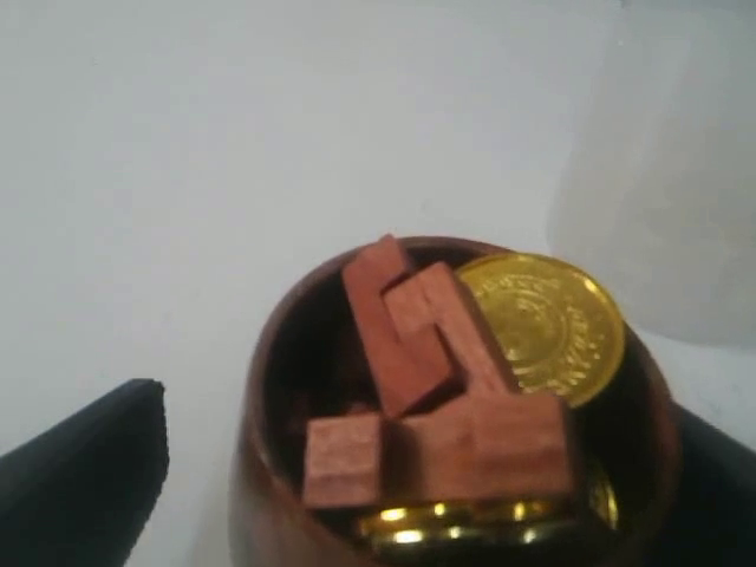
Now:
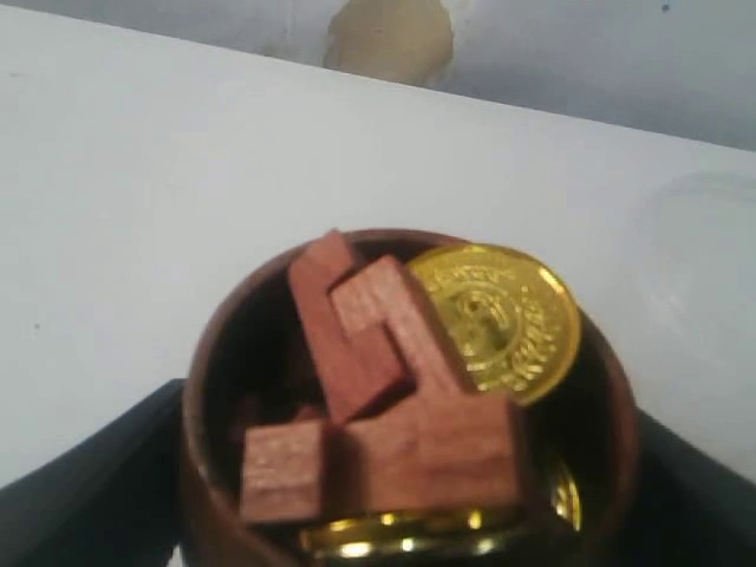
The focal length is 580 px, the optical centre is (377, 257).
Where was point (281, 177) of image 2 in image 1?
[232, 54]
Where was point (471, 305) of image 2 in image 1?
moved
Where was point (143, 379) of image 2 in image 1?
[74, 232]
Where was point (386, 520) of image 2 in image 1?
moved
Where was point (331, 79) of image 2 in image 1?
out of view
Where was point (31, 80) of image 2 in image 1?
out of view
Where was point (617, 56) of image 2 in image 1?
out of view
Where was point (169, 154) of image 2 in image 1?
[99, 40]
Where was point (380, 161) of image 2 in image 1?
[345, 38]
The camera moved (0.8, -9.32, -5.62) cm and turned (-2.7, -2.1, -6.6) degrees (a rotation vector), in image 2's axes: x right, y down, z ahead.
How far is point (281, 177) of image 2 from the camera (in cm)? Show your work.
In image 1: (232, 54)
Lens distortion: small
Without the rotation = (232, 54) rotated by (2.7, 2.1, 6.6) degrees = (278, 10)
Disparity in y = 10 − 177 = -167 px
Pixels from centre = 10 − 257 = -247 px
Depth = (focal length × move down − pixels from centre × move ahead) / disparity = (580 × (-9.32) − (-247) × (-5.62)) / (-167) = (-5405.6 − 1388.14) / (-167) = -6793.74 / (-167) = 40.7 cm
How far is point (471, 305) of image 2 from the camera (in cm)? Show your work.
In image 1: it moved, so can't triangulate
Depth by eye ≈ 9.9 cm
